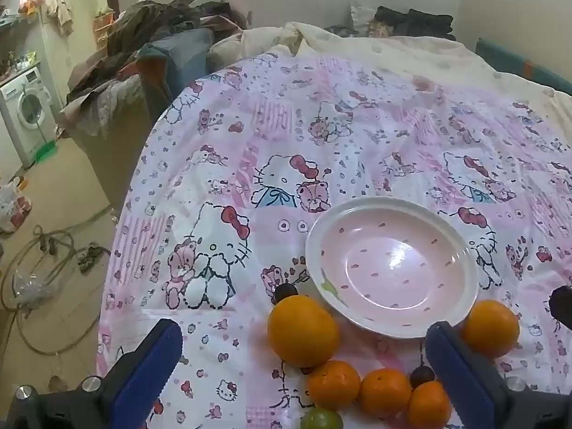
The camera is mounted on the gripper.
Q1. If the camera can't move and both are equally far away, which of the orange at [302, 331] or the green fruit at [320, 425] would need a more wide-angle setting to fill the picture?
A. the green fruit
B. the orange
A1. B. the orange

Q2. If the left arm grips the green fruit at [320, 425] across its width and the right arm grips the orange at [302, 331] the same way, which arm's gripper is open wider, right arm or left arm?
A. left arm
B. right arm
A2. B. right arm

